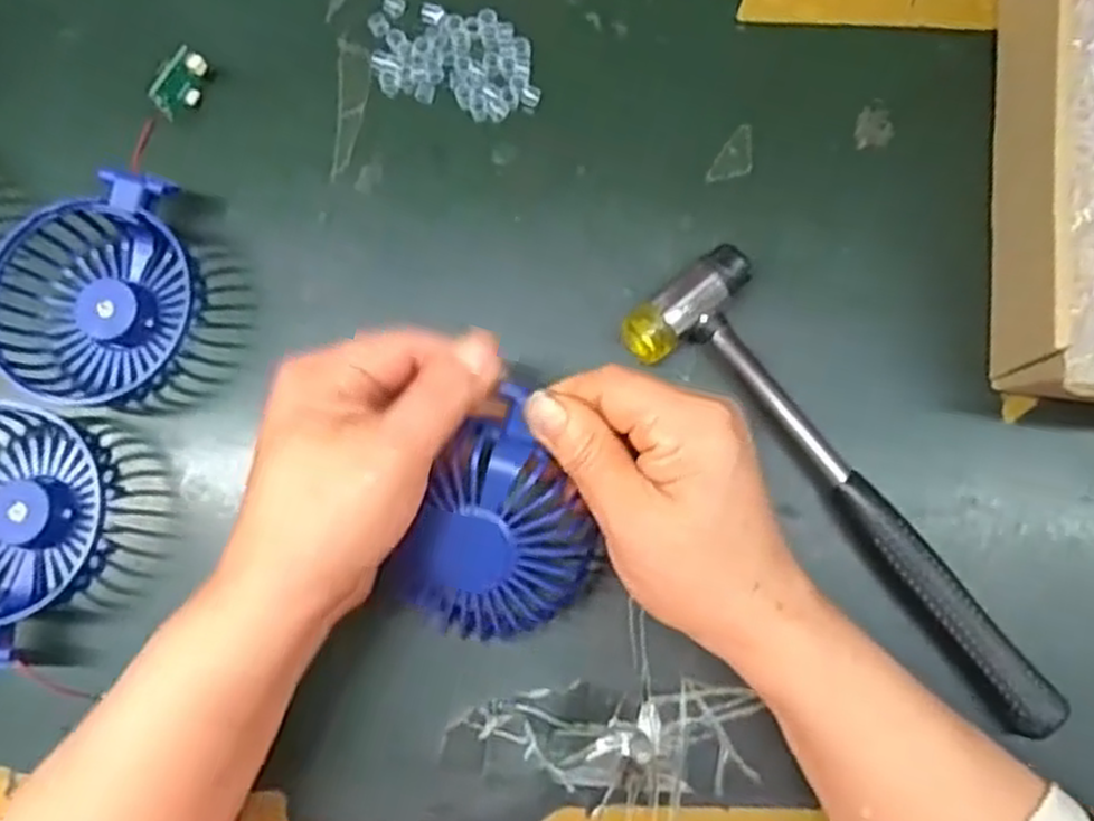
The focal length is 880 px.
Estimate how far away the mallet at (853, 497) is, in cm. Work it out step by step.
Edges: (654, 292), (1070, 708)
Physical size ≈ 24.8 cm
Size in the image = √((1070 - 654)² + (708 - 292)²) = 588 px
Depth = focal length × physical size / size in the image = 880 × 24.8 / 588 = 37.1 cm
